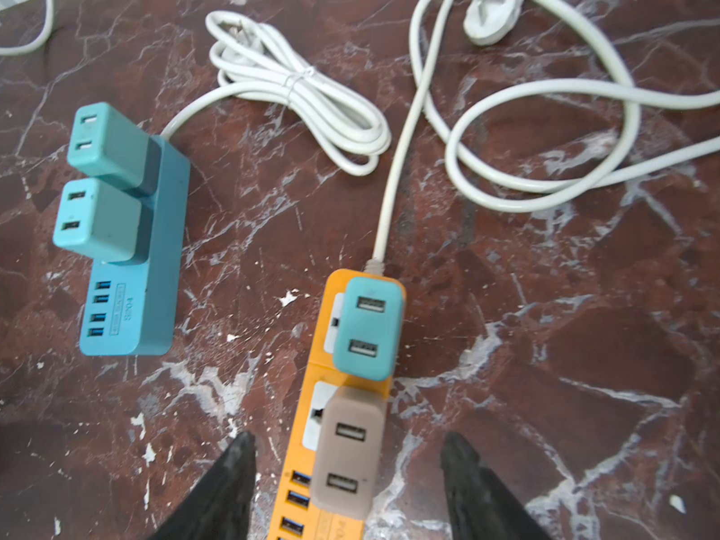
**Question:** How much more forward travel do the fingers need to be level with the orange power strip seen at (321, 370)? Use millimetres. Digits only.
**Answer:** 73

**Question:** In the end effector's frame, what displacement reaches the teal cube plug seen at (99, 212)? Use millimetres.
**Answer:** left: 150, up: 36, forward: 115

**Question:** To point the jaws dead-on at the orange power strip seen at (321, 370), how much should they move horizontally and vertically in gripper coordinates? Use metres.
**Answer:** left: 0.015, down: 0.039

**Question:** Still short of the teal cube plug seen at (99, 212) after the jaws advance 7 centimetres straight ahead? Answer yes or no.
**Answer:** Yes.

